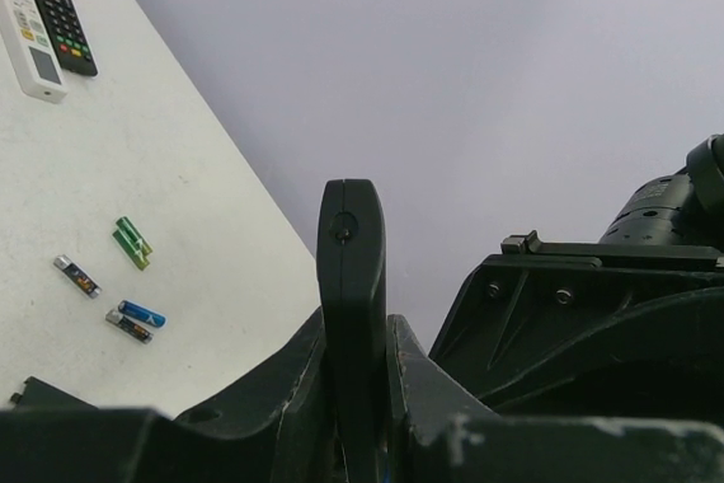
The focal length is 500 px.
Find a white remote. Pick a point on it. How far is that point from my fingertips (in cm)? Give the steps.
Where the fingertips would meet: at (361, 321), depth ≈ 14.9 cm
White remote: at (32, 55), depth ≈ 46.9 cm
Forward = object depth - fingertip depth = 46.9 - 14.9 = 32.0 cm
Right of the fingertips ≈ -32.4 cm
Down from the fingertips ≈ -21.5 cm
Straight-line distance = √(forward² + right² + down²) = √(32.0² + (-32.4)² + (-21.5)²) = 50.4 cm
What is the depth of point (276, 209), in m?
0.792
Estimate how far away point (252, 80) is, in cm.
77.4
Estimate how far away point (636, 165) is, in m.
0.737
